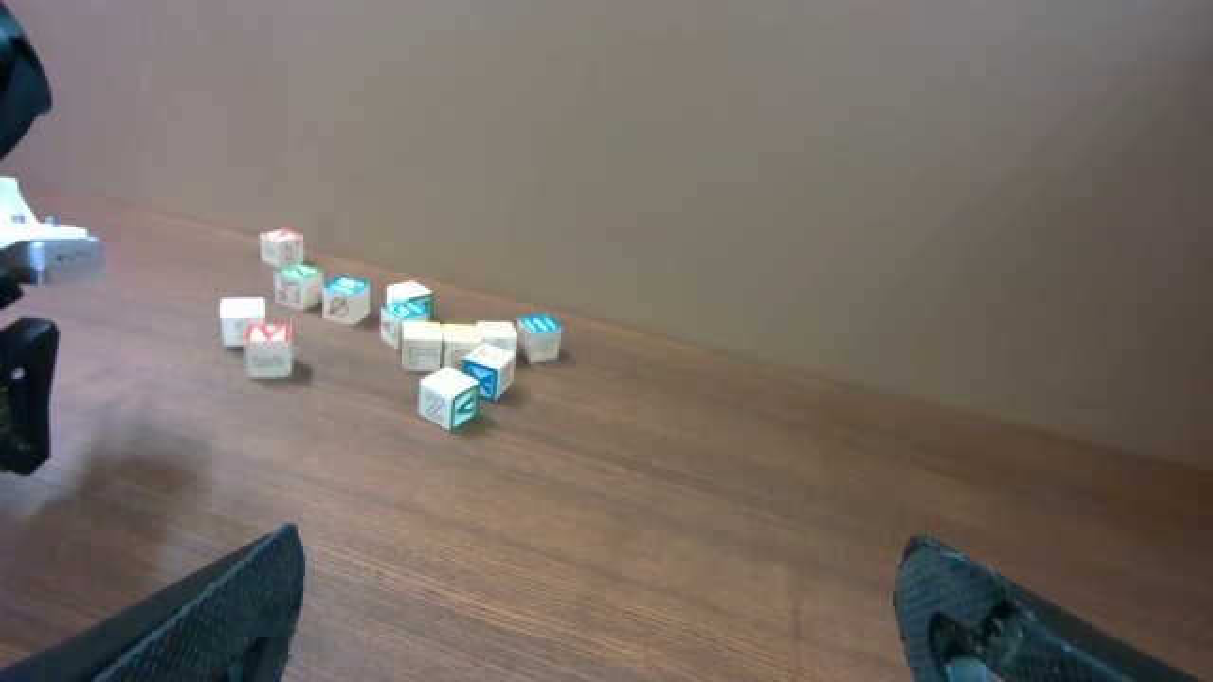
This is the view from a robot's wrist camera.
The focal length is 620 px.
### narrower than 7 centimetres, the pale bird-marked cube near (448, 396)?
Yes

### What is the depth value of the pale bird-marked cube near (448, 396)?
Approximately 42.0 centimetres

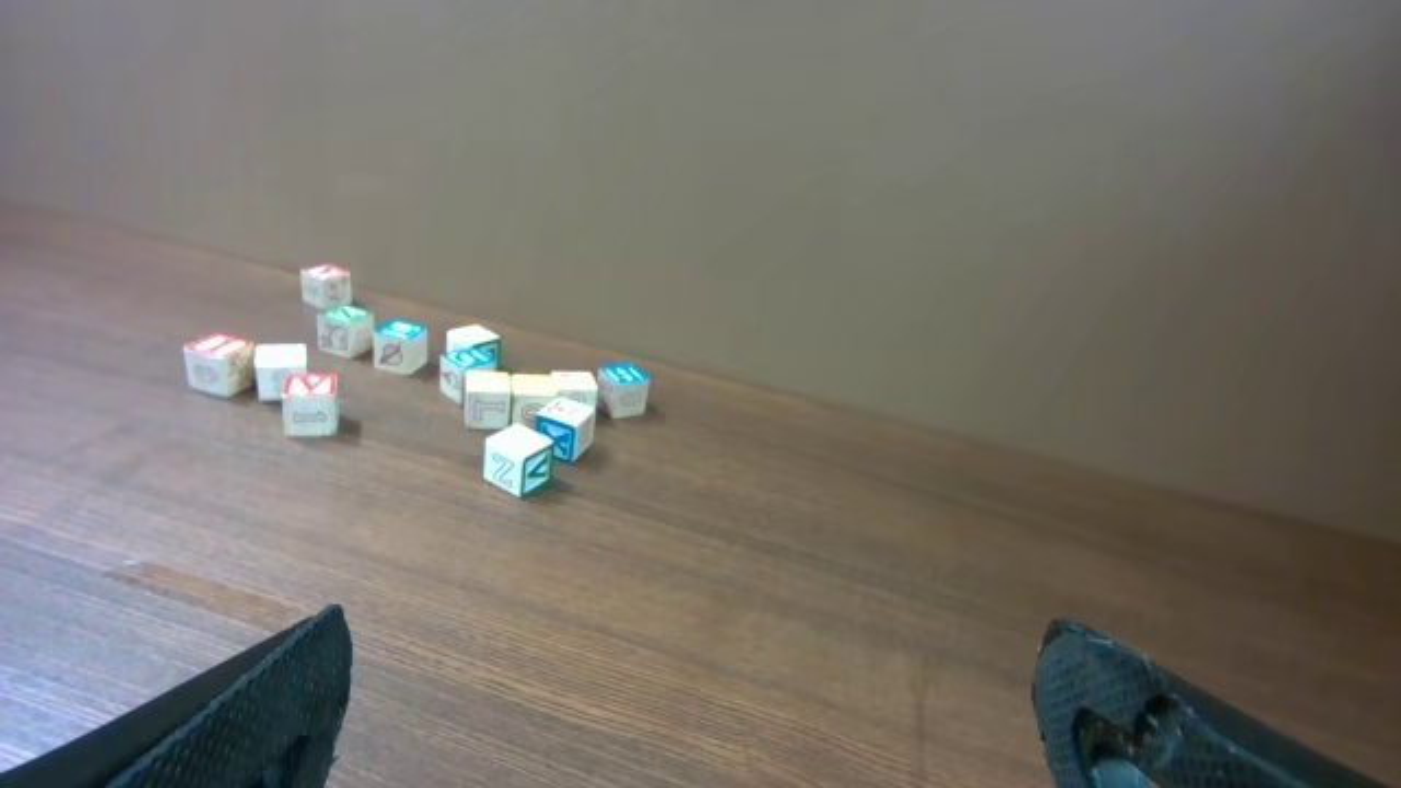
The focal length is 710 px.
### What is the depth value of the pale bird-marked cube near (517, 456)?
Approximately 42.1 centimetres

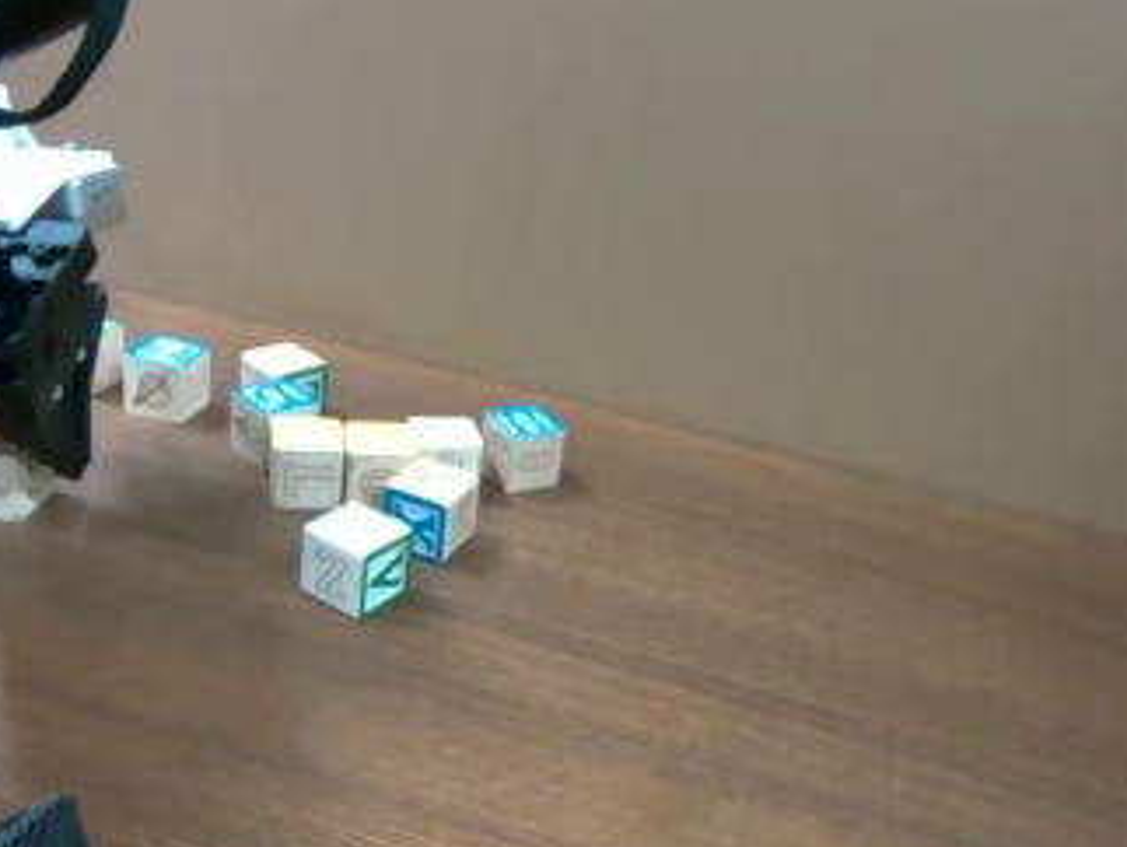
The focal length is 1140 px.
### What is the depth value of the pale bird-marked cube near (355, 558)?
Approximately 41.9 centimetres

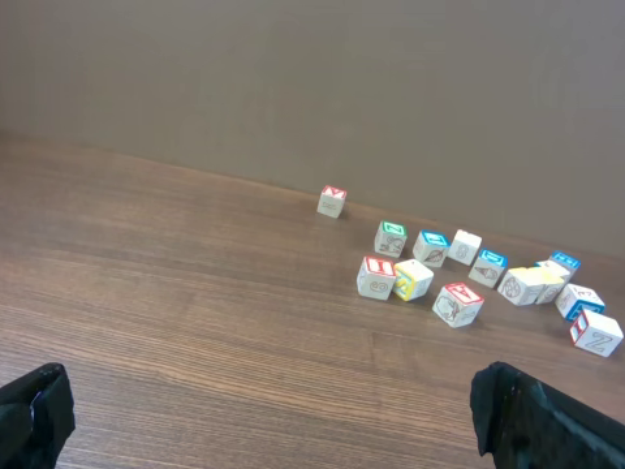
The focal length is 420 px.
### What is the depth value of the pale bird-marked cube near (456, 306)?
Approximately 41.0 centimetres

